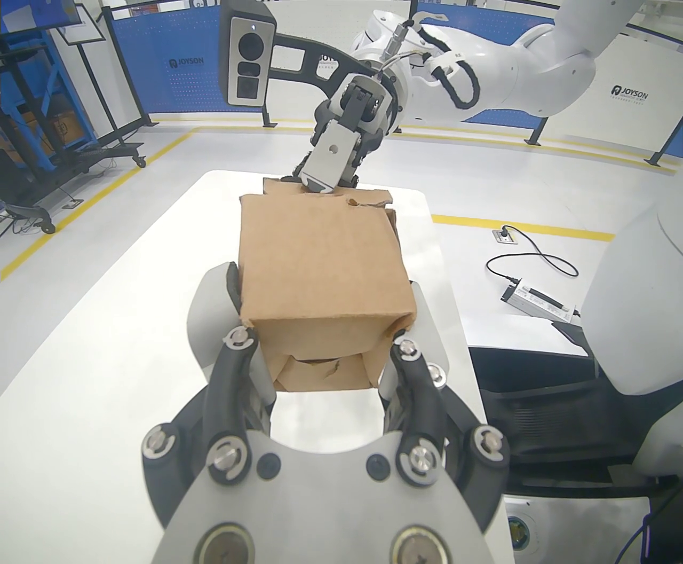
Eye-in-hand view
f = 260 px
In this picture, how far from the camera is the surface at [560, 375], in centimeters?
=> I'd say 59.2 cm.
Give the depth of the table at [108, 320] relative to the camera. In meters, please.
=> It's about 0.364 m away.
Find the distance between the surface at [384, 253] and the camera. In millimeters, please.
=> It's 123 mm away.
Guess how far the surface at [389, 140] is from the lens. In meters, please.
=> Approximately 2.593 m.
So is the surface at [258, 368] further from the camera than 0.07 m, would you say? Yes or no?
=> Yes.
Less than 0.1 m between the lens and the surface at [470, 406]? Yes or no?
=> No.
